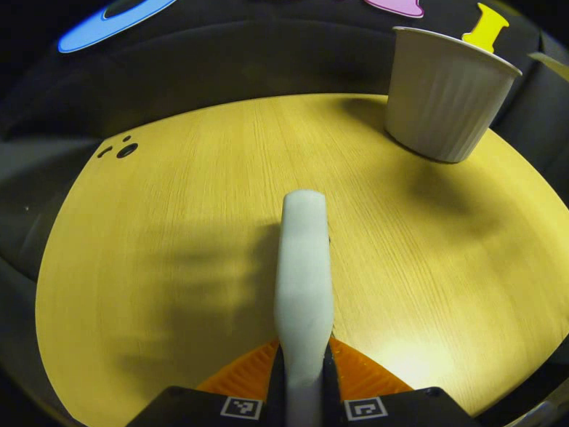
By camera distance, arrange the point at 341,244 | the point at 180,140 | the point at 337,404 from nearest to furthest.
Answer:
the point at 337,404
the point at 341,244
the point at 180,140

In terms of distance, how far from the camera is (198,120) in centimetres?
42.0

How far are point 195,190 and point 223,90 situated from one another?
0.305 m

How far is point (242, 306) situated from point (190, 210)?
144 mm

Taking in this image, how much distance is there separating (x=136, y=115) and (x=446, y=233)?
2.089 ft

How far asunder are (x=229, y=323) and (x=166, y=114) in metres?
0.505

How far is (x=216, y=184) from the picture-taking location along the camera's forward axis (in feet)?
0.943

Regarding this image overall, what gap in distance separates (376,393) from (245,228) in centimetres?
20.4

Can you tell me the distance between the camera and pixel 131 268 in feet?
0.699

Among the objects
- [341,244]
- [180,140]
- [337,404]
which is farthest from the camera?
[180,140]

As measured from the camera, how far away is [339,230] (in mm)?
235

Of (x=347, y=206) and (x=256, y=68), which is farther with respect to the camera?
(x=256, y=68)

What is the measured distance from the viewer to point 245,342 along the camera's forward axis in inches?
6.34

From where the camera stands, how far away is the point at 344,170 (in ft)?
0.970

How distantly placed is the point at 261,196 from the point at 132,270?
179 millimetres

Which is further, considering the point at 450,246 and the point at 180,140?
the point at 180,140

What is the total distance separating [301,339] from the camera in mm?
104

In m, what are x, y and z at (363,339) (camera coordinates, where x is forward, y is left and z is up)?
(0.160, -0.066, -0.119)

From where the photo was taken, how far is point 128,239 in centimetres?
23.9

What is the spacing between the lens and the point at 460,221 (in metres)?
0.232

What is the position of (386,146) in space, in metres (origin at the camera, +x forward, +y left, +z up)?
(0.334, -0.161, 0.126)

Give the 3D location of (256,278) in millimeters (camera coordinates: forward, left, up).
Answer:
(202, 26, -67)

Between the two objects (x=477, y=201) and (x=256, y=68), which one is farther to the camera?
(x=256, y=68)
